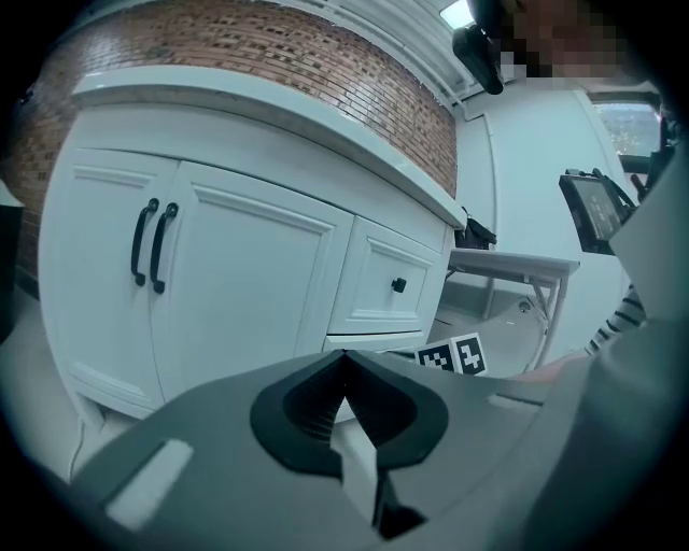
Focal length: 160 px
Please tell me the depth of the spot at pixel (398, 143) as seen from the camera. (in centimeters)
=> 87.6 cm, roughly.
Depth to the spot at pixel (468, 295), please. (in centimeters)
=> 108.3 cm from the camera.
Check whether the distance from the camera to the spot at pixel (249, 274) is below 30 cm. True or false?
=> true
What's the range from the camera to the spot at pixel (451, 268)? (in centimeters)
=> 92.5 cm or so.
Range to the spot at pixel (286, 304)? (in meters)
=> It's roughly 0.248 m from the lens.
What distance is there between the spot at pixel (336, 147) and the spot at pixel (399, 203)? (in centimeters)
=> Estimated: 17.2 cm.
